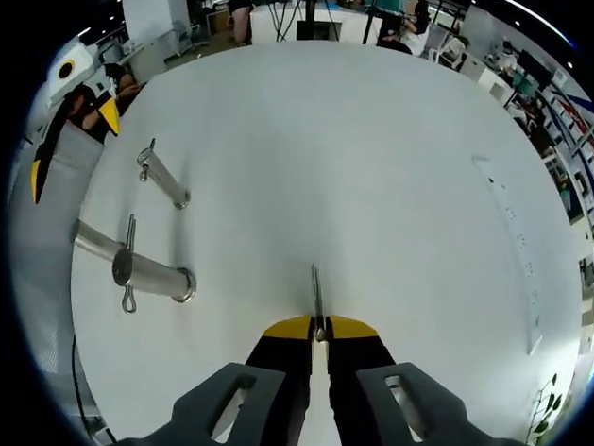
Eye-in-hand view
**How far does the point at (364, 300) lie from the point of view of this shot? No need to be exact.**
5 inches.

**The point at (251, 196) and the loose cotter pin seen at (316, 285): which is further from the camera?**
The point at (251, 196).

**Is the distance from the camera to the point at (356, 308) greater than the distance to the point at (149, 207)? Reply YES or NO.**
NO.

